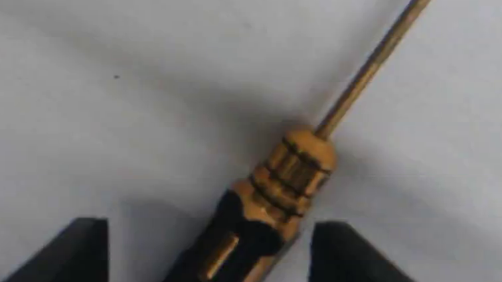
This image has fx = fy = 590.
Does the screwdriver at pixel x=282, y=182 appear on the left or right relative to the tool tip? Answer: Horizontally, the screwdriver at pixel x=282, y=182 is offset from the gripper to the right.
